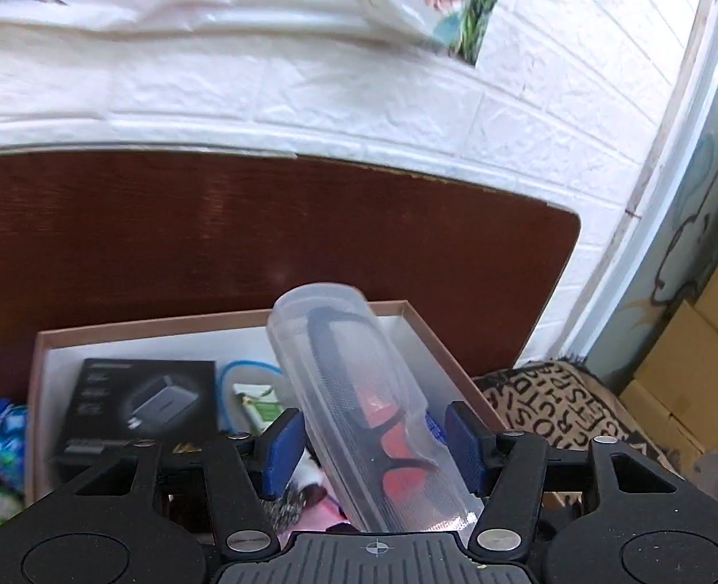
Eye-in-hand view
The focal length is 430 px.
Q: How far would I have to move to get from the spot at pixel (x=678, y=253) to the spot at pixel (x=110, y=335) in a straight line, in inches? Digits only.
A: 42.9
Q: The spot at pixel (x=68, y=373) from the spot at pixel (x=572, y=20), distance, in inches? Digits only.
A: 21.7
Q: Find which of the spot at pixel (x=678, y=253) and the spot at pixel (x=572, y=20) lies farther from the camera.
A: spot at pixel (x=678, y=253)
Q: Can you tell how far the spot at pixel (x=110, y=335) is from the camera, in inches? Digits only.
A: 10.3
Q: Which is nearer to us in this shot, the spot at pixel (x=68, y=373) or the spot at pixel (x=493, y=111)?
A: spot at pixel (x=68, y=373)
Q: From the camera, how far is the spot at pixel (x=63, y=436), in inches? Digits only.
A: 7.6
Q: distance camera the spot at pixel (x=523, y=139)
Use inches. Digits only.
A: 16.0
